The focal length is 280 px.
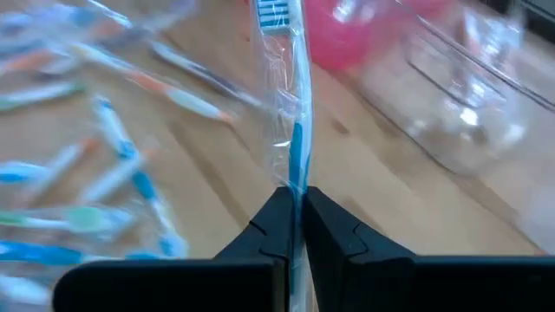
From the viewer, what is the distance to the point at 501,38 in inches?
12.09

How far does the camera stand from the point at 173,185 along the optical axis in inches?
9.24

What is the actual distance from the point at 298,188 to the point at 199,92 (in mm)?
211

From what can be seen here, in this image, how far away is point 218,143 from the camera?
254 millimetres

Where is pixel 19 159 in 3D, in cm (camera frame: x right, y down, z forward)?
(-22.0, 0.4, 24.0)

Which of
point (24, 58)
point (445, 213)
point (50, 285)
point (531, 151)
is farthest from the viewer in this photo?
point (24, 58)

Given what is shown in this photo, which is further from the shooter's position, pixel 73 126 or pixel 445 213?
pixel 73 126

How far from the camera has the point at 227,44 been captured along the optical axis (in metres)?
0.311

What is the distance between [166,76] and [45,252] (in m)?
0.182

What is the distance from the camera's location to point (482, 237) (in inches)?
8.69

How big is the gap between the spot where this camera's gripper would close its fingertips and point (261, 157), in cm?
14.3

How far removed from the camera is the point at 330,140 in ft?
0.849

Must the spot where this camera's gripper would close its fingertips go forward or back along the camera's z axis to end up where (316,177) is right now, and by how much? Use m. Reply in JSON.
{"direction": "forward", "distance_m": 0.133}

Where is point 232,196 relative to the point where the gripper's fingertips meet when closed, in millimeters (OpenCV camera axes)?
(-46, 16, 123)

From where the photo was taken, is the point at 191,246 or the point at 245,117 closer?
the point at 191,246

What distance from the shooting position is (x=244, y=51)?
12.10 inches

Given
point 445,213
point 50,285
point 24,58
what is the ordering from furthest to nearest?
point 24,58
point 445,213
point 50,285

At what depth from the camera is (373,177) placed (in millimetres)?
243

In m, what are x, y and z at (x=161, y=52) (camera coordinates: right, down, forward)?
(-0.121, -0.107, 0.297)

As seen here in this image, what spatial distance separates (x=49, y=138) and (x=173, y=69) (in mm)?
128

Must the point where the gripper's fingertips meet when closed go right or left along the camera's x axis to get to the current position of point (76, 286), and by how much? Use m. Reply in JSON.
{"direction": "left", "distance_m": 0.035}

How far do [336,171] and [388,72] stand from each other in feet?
0.431

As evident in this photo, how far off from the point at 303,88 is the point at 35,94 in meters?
0.291

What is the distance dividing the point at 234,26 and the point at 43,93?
205 millimetres

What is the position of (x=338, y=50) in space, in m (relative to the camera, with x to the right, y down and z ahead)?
(0.059, -0.098, 0.266)

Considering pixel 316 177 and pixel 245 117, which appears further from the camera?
pixel 245 117

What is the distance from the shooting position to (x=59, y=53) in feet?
0.959
